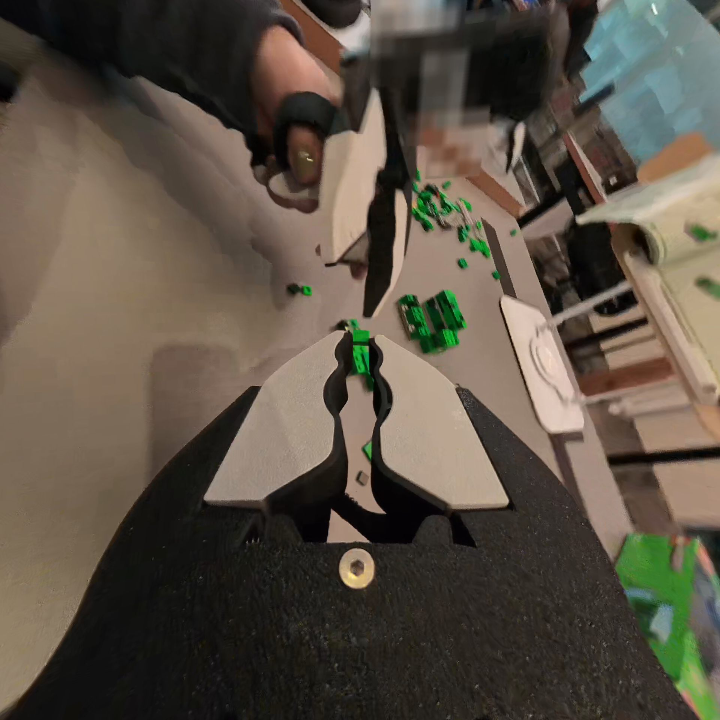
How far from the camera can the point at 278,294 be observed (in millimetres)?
243

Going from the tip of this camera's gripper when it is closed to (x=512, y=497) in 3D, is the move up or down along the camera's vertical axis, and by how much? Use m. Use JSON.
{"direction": "down", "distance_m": 0.039}

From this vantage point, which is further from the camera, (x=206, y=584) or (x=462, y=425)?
(x=462, y=425)

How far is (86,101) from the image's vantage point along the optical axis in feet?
0.673

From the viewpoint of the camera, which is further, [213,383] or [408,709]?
[213,383]

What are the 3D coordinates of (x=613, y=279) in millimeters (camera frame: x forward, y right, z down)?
(1482, 1242, -396)

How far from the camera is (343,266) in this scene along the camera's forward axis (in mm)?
301

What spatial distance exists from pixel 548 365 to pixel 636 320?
166.0 cm

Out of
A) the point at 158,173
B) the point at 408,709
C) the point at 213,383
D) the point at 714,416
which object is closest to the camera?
the point at 408,709

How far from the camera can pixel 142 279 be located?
187 millimetres

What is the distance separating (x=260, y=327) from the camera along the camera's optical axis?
0.731 ft

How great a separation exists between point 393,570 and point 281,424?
0.147ft

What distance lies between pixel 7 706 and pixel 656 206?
621 millimetres

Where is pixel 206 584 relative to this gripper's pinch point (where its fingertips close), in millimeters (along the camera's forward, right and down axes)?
(-96, -24, 45)

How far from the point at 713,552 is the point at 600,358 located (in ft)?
6.331

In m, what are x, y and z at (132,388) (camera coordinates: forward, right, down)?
(0.164, -0.124, 0.016)

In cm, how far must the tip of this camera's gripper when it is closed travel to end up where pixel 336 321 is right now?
13.0

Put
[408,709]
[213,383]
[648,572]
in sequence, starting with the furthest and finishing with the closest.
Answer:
[648,572], [213,383], [408,709]

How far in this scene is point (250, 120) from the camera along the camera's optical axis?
20.4cm

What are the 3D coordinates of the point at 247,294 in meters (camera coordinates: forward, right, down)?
(0.226, -0.084, -0.049)

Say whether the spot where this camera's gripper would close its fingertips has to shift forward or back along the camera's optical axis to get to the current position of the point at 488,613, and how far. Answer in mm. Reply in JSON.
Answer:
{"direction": "back", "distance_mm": 99}

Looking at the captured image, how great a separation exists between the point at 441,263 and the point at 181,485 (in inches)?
16.63

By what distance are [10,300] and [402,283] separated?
30.6 cm

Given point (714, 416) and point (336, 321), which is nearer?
point (336, 321)

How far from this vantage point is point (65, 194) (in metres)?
0.178

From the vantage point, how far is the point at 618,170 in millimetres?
3514

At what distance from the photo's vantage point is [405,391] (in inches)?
3.66
